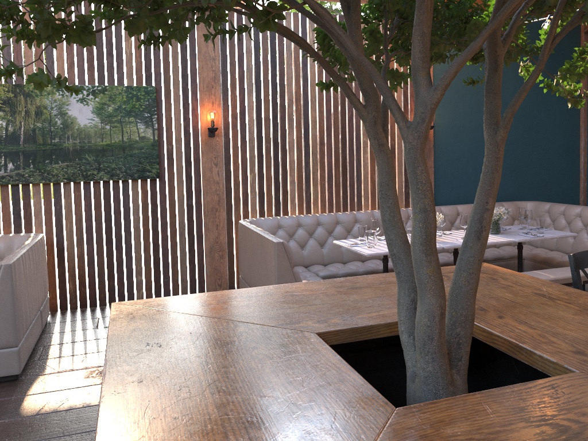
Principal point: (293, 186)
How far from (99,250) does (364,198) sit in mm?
3138

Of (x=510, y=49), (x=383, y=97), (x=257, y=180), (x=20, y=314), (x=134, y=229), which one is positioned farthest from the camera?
(x=257, y=180)

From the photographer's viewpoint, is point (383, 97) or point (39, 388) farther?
point (39, 388)

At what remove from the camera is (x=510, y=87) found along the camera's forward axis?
275 inches

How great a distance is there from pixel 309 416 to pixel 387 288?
108 cm

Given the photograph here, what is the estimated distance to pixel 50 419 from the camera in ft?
10.1

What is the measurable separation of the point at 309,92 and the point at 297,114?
1.05ft

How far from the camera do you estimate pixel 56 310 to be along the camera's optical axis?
5.30 metres

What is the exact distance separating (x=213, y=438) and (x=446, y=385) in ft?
2.19

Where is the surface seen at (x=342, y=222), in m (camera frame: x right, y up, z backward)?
(0.57, -0.43, -6.02)

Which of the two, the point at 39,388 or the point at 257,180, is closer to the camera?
the point at 39,388

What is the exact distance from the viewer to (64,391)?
3.46 meters

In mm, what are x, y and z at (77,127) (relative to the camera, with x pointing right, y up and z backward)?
(-2226, 600, -5216)

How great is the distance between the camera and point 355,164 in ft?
20.7

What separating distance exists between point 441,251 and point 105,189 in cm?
402

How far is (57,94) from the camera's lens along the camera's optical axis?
5143 mm

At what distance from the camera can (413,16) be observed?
2041mm

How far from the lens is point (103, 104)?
17.3 feet

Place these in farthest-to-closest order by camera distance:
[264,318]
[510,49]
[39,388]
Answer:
1. [39,388]
2. [510,49]
3. [264,318]

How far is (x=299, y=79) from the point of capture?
19.7ft

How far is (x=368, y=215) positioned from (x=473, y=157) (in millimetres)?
1836

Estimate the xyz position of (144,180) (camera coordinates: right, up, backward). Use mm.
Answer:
(-1617, 67, -5513)

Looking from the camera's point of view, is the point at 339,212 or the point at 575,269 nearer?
the point at 575,269
